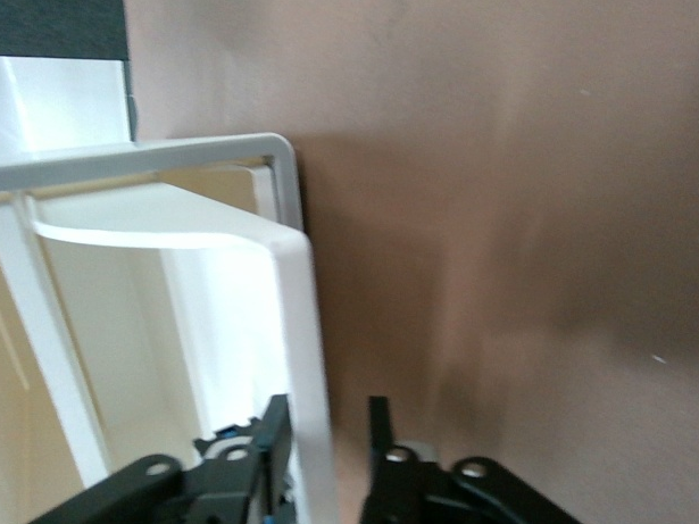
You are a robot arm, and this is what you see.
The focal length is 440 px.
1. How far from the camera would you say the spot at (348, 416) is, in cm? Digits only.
30.5
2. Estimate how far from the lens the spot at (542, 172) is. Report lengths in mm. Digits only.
151
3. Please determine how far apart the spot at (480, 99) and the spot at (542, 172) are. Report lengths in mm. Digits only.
38
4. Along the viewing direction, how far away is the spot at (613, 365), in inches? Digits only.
5.6
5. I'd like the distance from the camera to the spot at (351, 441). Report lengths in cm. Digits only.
31.0
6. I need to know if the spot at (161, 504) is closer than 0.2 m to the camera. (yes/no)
yes
